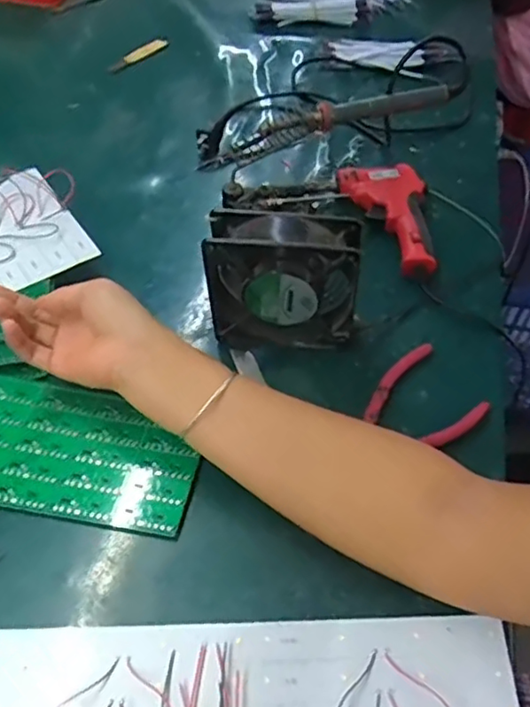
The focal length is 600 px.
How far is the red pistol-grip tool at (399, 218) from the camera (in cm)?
63.2
